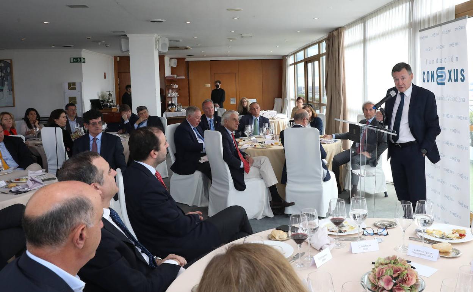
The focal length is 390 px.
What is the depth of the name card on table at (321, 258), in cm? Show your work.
Endpoints: (313, 263), (330, 251)
Actual span ≈ 8.8 cm
Span in pixels = √((330 − 313)² + (263 − 251)²) = 21 px
Distance = focal length × actual span ÷ span in pixels = 390 × 8.8 ÷ 21 = 163.4 cm
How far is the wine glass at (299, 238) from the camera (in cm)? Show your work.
Endpoints: (297, 213), (297, 268)
Actual span ≈ 22.5 cm
Span in pixels = 268 − 213 = 55 px
Distance = focal length × actual span ÷ span in pixels = 390 × 22.5 ÷ 55 = 159.5 cm
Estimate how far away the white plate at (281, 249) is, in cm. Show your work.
Endpoints: (264, 240), (290, 256)
Actual span ≈ 14.1 cm
Span in pixels = √((290 − 264)² + (256 − 240)²) = 31 px
Distance = focal length × actual span ÷ span in pixels = 390 × 14.1 ÷ 31 = 177.4 cm
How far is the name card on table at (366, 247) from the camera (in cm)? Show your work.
Endpoints: (350, 248), (378, 244)
Actual span ≈ 12.7 cm
Span in pixels = √((378 − 350)² + (248 − 244)²) = 28 px
Distance = focal length × actual span ÷ span in pixels = 390 × 12.7 ÷ 28 = 176.9 cm
